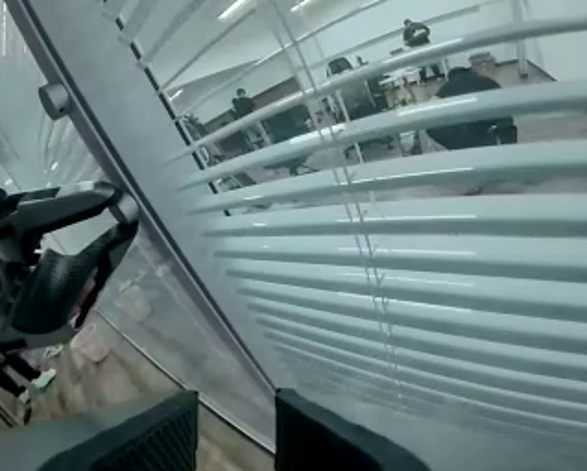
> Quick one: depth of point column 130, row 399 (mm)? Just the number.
1392
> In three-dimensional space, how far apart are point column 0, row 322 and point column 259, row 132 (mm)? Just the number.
222
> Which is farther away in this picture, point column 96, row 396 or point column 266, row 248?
point column 96, row 396
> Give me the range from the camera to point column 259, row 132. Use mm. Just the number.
159
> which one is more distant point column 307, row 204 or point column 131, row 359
point column 131, row 359
